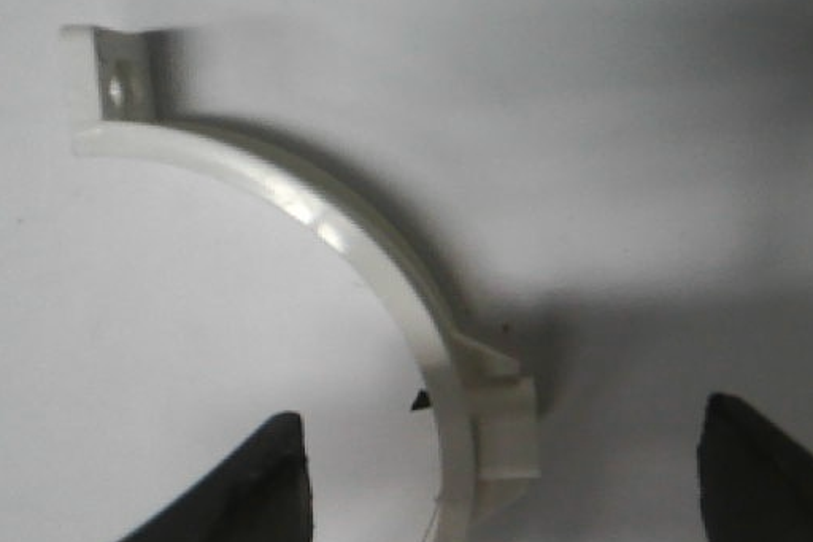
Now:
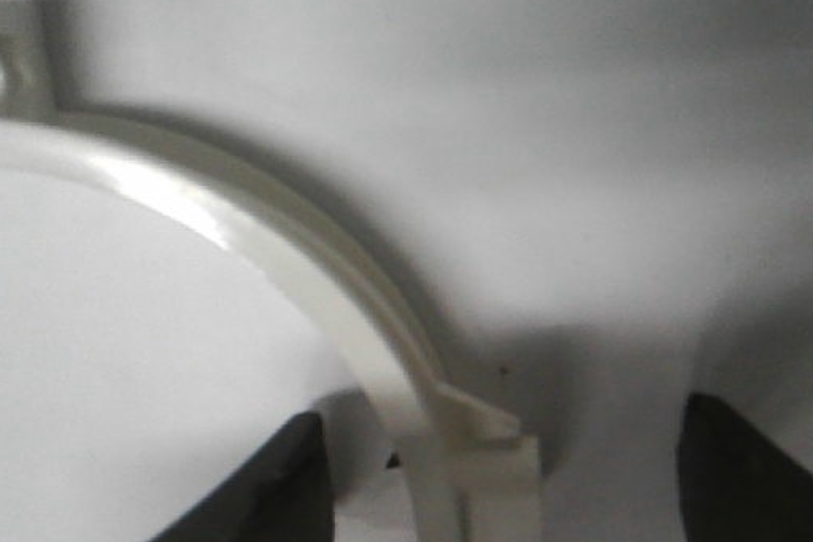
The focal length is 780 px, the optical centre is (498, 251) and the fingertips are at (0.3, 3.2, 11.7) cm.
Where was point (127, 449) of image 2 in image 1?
[199, 396]
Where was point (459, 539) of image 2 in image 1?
[473, 459]
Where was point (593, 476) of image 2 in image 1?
[581, 413]
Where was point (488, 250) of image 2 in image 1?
[495, 232]
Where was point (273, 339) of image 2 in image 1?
[327, 301]
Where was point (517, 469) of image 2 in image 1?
[517, 399]
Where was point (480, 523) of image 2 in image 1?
[488, 443]
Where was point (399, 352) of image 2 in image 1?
[430, 311]
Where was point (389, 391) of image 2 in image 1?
[421, 335]
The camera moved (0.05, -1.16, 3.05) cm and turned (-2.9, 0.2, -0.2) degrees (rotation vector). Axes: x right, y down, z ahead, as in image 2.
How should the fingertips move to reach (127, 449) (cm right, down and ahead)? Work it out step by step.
Same point in image 1: (199, 396)
Lens distortion: small
Corrected for the turn = (199, 396) rotated by (2.9, -0.2, 0.2) degrees = (198, 355)
Disparity in y = 355 - 449 = -94 px
Pixels from centre = 355 - 251 = 104 px
Depth = (focal length · move down - pixels from centre · move ahead) / disparity = (780 · (-1.16) - 104 · 3.05) / (-94) = (-904.8 - 317.2) / (-94) = -1222 / (-94) = 13.0 cm
Right of the camera = (x - centre x) · depth / focal length = (127 - 498) · 13.0 / 780 = -6.2 cm
Down from the camera = (y - centre y) · depth / focal length = (449 - 251) · 13.0 / 780 = 3.3 cm
From the fingertips = (right, down, depth) - fingertips = (-6.2, 3.3, 13.0) - (0.3, 3.2, 11.7) = (-6.5, 0.1, 1.3) cm
Would closing now pinch that exact spot? no
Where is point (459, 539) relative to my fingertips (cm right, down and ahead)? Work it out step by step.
Same point in image 1: (473, 459)
Lens distortion: small
Corrected for the turn = (473, 459) rotated by (2.9, -0.2, 0.2) degrees = (470, 417)
Disparity in y = 417 - 539 = -122 px
Pixels from centre = 417 - 251 = 166 px
Depth = (focal length · move down - pixels from centre · move ahead) / disparity = (780 · (-1.16) - 166 · 3.05) / (-122) = (-904.8 - 506.3) / (-122) = -1411.1 / (-122) = 11.6 cm
Right of the camera = (x - centre x) · depth / focal length = (459 - 498) · 11.6 / 780 = -0.6 cm
Down from the camera = (y - centre y) · depth / focal length = (539 - 251) · 11.6 / 780 = 4.3 cm
From the fingertips = (right, down, depth) - fingertips = (-0.6, 4.3, 11.6) - (0.3, 3.2, 11.7) = (-0.9, 1.1, -0.1) cm
Would closing now pinch that exact spot? yes
